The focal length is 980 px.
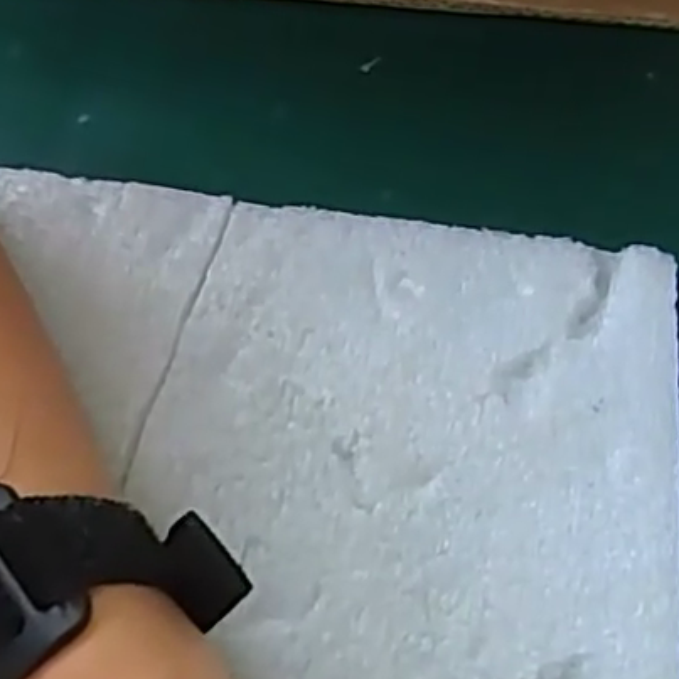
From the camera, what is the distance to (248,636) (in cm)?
25.6

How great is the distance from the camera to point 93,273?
30.2 cm

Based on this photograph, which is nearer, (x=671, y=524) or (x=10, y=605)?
(x=10, y=605)

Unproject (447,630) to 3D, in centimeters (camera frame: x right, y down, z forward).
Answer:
(2.8, 7.0, 25.3)

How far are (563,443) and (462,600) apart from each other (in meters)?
0.049

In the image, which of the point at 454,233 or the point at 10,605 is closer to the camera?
the point at 10,605

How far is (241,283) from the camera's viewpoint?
0.980 ft

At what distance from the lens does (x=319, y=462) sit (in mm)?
274

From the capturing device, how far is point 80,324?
0.292 metres

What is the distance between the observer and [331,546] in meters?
0.264

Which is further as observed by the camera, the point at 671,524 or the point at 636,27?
the point at 636,27

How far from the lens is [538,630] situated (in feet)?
0.821

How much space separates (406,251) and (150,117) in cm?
10.6

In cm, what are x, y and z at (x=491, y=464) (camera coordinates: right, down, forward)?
(4.2, 3.3, 26.9)

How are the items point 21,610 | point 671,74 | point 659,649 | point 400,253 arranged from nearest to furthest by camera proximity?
point 21,610, point 659,649, point 400,253, point 671,74

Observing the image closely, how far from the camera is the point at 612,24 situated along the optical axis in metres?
0.355

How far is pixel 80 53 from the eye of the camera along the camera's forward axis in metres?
0.356

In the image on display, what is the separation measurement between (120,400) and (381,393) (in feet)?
0.231

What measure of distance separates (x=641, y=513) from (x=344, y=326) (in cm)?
9.7

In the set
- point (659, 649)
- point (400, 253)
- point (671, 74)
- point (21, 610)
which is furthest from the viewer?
point (671, 74)

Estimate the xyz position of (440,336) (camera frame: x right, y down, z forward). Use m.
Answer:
(0.030, -0.002, 0.288)

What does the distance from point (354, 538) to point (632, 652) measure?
0.074 metres

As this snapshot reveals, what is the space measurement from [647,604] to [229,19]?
0.822 ft
